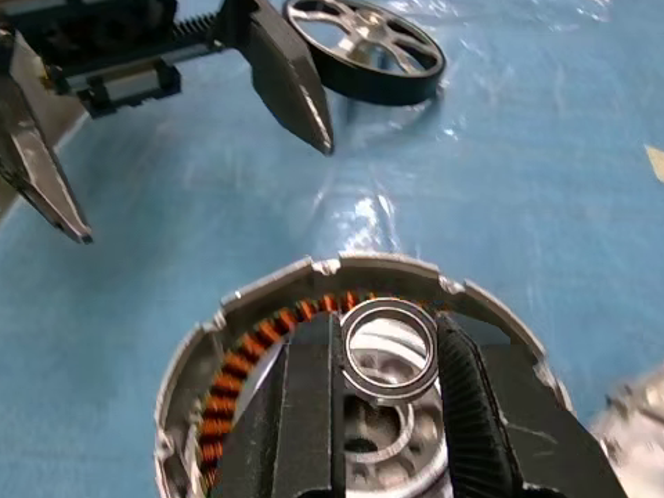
- What is the distance between the camera and pixel column 381, row 473?
- Pixel column 381, row 473 sits about 11.7 cm away.
- What depth would a depth sensor at the camera report for pixel column 176, row 493?
- 11.2 cm.
- For pixel column 246, row 231 and pixel column 632, row 352, how much farther from the camera is the first?
- 3.6 cm behind.
- What depth does the camera see pixel column 31, row 300 at?
- 19.0 cm, roughly.
- Which is the more distant of pixel column 318, row 224 and pixel column 269, row 340?
- Pixel column 318, row 224 is further away.
- How far off is pixel column 318, row 224 from pixel column 176, row 493?
- About 12.5 cm, straight-line.
- How far from pixel column 31, row 300 is pixel column 632, row 352?
- Close to 20.5 cm.
